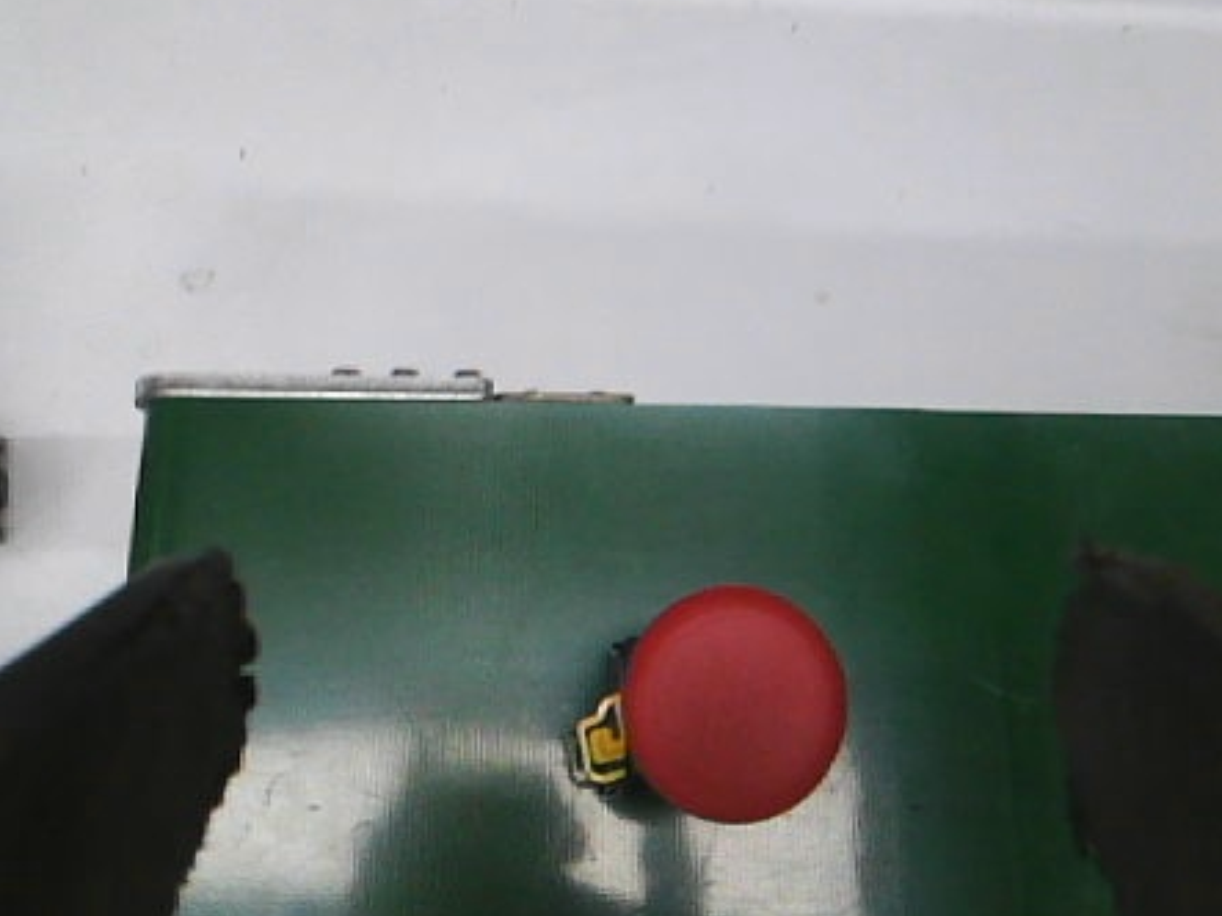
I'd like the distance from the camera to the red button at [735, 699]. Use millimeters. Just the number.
222

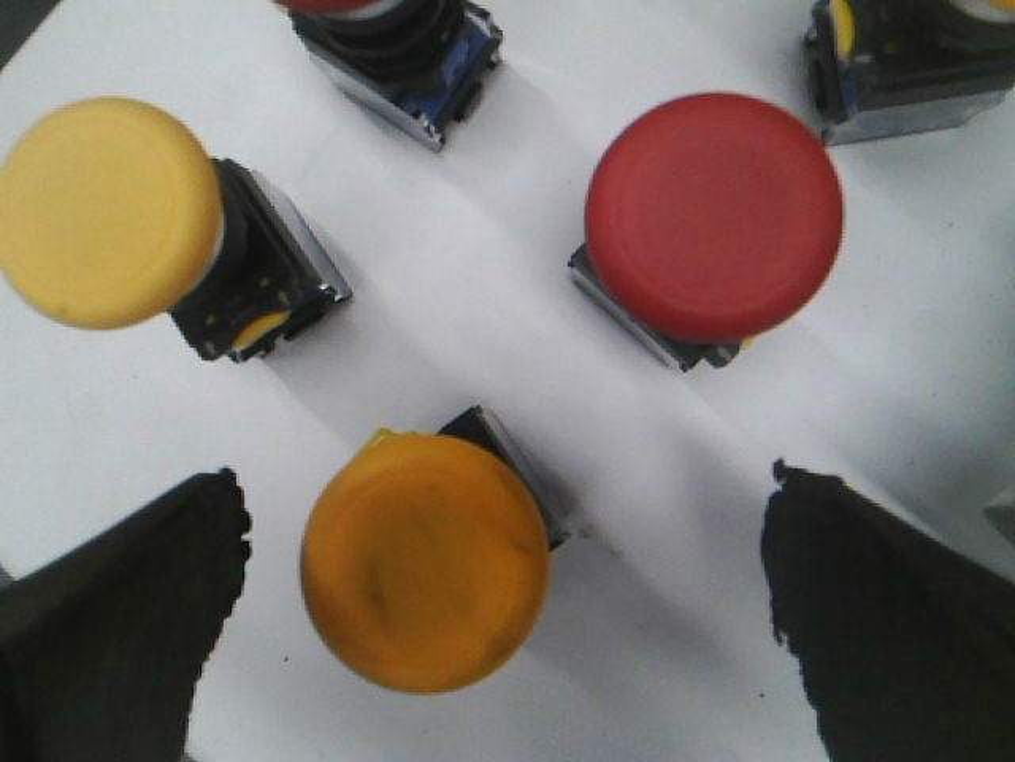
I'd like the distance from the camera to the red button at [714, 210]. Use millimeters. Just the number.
116

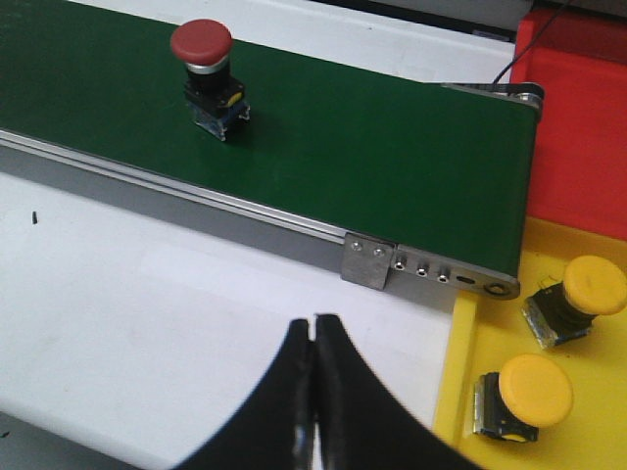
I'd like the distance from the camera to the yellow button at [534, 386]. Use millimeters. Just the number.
257

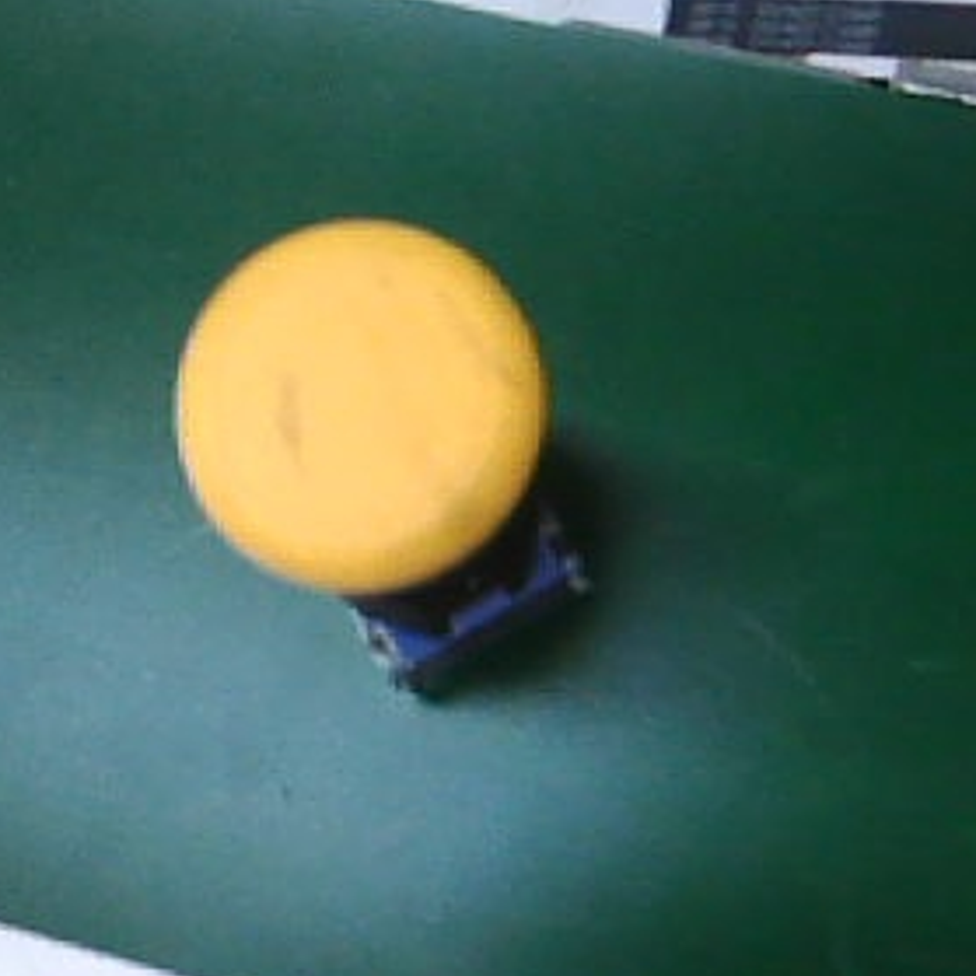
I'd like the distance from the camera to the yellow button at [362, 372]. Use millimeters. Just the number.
168

